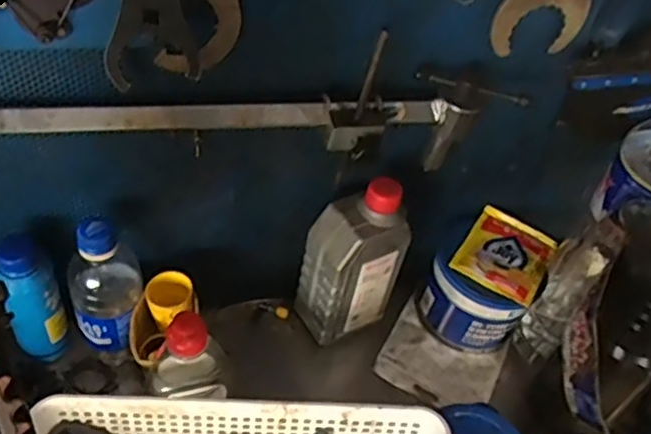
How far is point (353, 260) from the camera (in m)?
0.59
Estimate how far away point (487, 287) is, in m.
0.62
